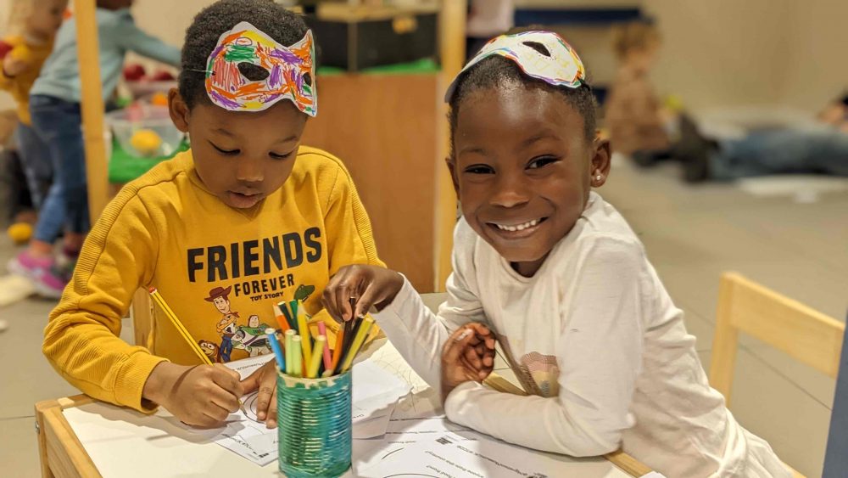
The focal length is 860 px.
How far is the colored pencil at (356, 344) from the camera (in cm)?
76.2
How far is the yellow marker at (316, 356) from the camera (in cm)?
73.9
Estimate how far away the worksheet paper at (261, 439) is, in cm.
92.9
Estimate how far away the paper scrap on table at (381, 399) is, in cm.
97.6
